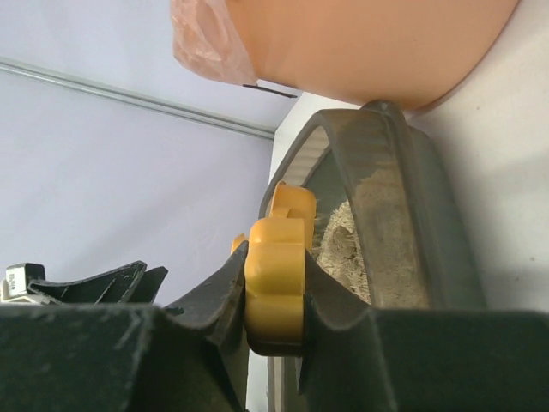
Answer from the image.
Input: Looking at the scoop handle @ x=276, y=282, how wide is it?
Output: 0.017 m
